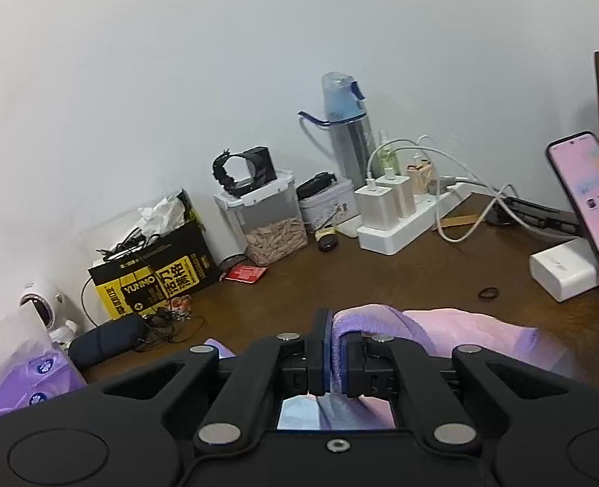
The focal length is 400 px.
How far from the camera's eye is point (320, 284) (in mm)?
555

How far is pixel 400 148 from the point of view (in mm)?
740

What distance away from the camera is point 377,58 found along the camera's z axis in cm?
72.7

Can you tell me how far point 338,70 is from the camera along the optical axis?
0.706m

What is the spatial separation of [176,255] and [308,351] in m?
0.535

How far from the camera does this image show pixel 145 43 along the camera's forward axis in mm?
562

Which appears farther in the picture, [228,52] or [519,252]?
[228,52]

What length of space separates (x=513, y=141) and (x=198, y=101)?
798 millimetres

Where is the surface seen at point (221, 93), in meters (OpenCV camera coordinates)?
(-0.135, -0.250, 0.641)

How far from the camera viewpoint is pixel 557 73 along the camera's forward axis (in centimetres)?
93.3

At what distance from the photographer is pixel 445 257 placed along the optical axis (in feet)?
1.683

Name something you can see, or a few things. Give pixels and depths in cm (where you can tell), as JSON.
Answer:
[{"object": "brown desk", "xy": [381, 258], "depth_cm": 56.8}, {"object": "lilac-pink garment", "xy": [457, 324]}]

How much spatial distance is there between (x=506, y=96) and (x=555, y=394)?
1034mm

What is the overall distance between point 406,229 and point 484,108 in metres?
0.516

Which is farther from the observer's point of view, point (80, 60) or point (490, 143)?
point (490, 143)

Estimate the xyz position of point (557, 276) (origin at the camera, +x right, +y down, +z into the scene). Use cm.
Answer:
(26.2, 3.7, 34.9)

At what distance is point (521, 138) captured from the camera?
946mm

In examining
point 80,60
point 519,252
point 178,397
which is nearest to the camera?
point 178,397
